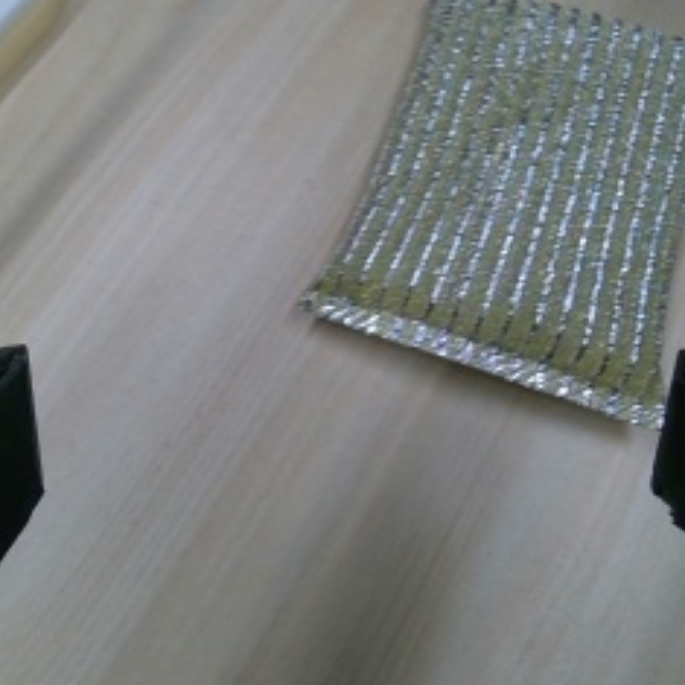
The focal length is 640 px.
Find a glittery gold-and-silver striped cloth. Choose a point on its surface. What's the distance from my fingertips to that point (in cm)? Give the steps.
Where the fingertips would meet: at (342, 377), depth ≈ 11.4 cm
Glittery gold-and-silver striped cloth: at (499, 266), depth ≈ 18.2 cm
Forward = object depth − fingertip depth = 18.2 − 11.4 = 6.8 cm
Right of the fingertips ≈ 5.1 cm
Down from the fingertips ≈ -2.7 cm
Straight-line distance = √(forward² + right² + down²) = √(6.8² + 5.1² + (-2.7)²) = 8.9 cm
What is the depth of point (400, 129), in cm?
20.2
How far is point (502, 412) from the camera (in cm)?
16.9
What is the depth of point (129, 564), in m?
0.161
